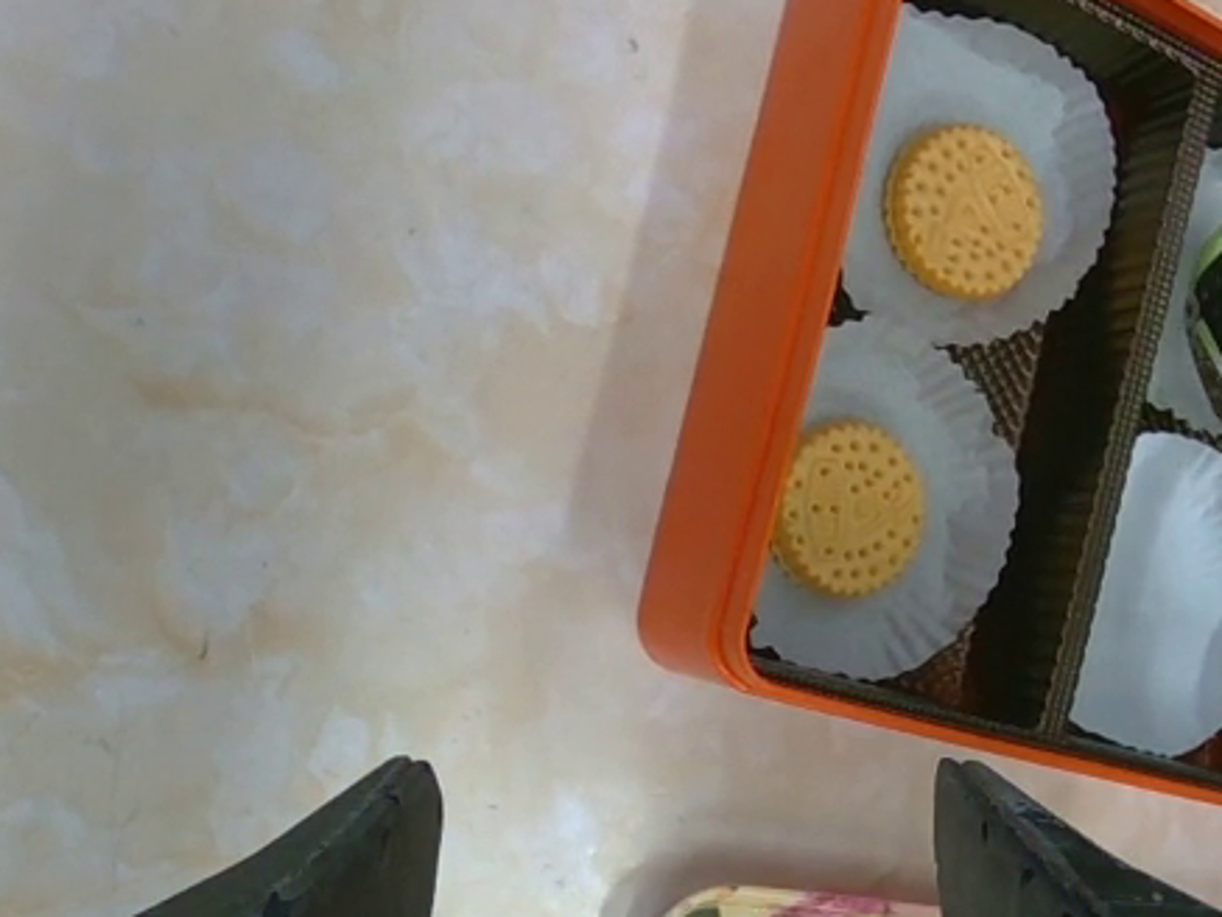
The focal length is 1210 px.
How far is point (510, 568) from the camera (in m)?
0.314
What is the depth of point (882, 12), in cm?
27.9
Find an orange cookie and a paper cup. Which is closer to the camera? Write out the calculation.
Orange cookie: at (857, 490), depth ≈ 33.2 cm
Paper cup: at (1192, 588), depth ≈ 39.0 cm
Compare the depths: 33.2 < 39.0
Closer to the camera: orange cookie
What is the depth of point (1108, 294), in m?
0.340
